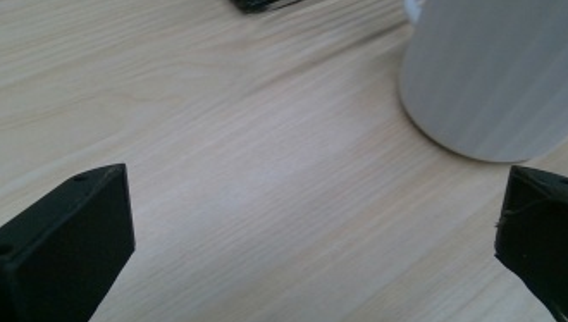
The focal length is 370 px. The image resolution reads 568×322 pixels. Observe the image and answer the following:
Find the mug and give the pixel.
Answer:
(510, 55)

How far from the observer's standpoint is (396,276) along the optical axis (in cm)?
16.1

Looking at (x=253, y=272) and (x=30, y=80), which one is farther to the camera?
(x=30, y=80)

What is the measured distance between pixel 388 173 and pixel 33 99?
0.199m

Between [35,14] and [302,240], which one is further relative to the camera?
[35,14]

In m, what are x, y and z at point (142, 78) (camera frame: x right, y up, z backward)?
(-0.084, 0.049, -0.219)

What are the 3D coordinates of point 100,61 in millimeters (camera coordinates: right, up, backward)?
(-112, 61, -226)

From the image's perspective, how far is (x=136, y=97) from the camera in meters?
0.211

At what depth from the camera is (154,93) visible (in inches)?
8.36

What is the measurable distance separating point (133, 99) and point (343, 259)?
14.3cm

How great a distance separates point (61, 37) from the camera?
0.238 m

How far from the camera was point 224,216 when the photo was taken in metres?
0.173

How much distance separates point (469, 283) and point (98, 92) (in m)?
0.213

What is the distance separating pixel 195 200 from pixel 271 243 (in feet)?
0.137

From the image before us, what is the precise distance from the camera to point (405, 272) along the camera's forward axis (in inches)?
6.39

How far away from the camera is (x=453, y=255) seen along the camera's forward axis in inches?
6.59

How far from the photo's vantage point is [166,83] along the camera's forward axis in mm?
217
